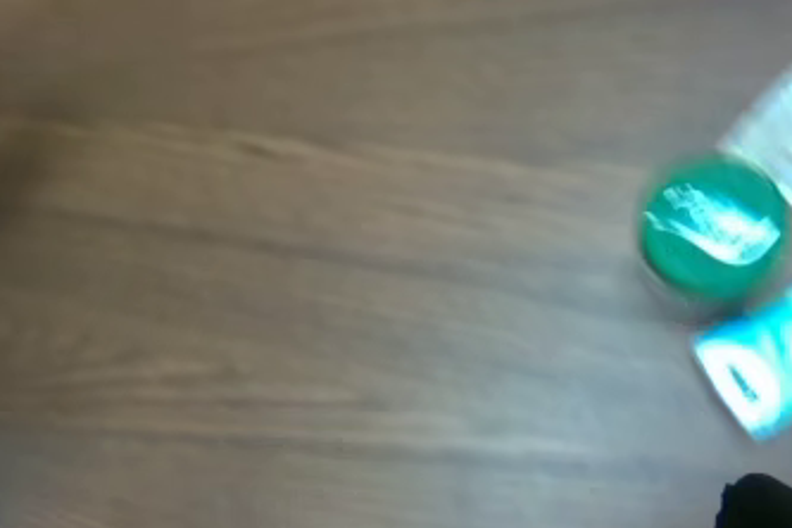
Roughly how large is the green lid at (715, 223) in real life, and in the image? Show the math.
Real size ≈ 6.6 cm
Opposite edges: (691, 296), (736, 160)
Size in the image = √((736 − 691)² + (296 − 160)²) = 143 px
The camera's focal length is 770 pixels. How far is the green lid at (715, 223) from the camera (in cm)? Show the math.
Distance = focal length × real size ÷ size in the image = 770 × 6.6 ÷ 143 = 35.5 cm
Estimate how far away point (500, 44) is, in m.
0.51
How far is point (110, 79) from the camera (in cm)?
61.0
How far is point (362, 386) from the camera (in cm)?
48.2
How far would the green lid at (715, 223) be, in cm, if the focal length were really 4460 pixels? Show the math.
Distance = focal length × real size ÷ size in the image = 4460 × 6.6 ÷ 143 = 205.8 cm
